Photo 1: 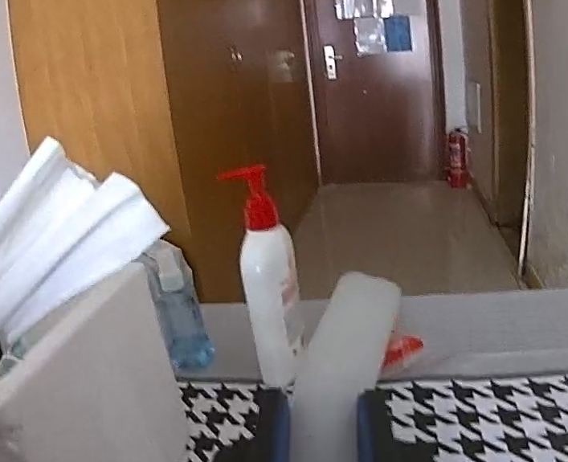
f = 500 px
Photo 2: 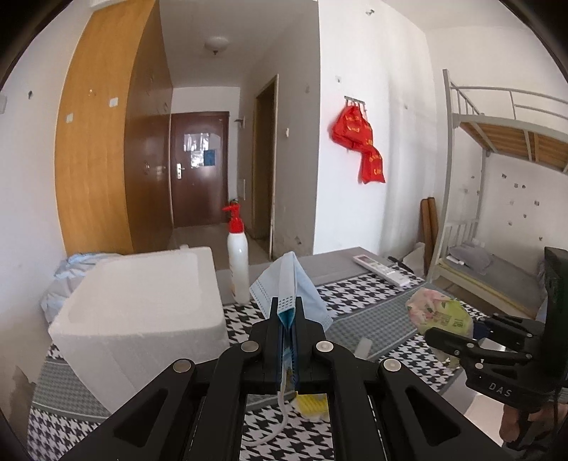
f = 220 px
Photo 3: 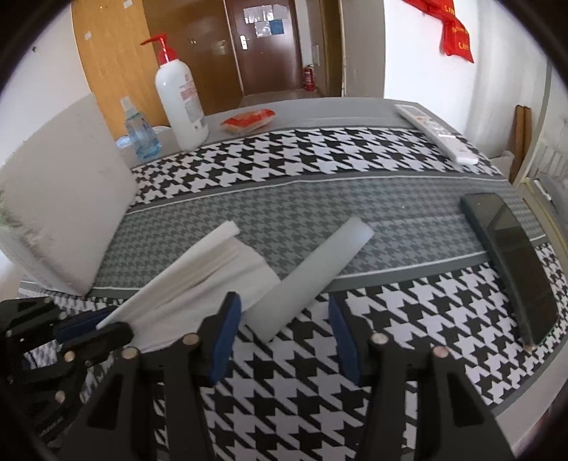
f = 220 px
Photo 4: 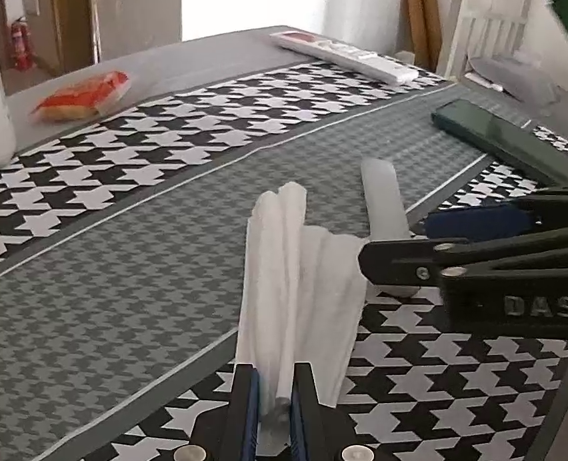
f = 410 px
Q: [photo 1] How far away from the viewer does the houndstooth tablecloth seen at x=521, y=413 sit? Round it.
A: 1ft
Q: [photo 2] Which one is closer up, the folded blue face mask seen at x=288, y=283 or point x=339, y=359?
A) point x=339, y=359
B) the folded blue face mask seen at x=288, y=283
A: A
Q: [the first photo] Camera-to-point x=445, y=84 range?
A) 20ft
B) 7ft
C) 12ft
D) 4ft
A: C
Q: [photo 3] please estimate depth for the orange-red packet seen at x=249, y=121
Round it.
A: 1ft
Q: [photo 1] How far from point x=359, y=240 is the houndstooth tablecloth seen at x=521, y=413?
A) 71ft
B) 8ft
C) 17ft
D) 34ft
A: B
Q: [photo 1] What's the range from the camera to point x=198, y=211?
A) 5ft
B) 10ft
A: A
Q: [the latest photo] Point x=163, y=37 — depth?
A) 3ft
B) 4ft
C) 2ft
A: B
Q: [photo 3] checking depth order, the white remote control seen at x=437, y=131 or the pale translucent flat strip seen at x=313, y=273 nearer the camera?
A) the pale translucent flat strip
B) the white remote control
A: A
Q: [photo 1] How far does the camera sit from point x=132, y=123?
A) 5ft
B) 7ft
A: A
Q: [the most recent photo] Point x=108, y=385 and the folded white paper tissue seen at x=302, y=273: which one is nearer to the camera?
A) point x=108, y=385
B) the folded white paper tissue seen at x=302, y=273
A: A
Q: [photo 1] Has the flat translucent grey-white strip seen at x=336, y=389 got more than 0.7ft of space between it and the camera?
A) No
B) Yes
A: A
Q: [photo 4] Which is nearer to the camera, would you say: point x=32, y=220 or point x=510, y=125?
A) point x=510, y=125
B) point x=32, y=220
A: B
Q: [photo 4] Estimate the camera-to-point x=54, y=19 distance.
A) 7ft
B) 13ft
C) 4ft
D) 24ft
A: A
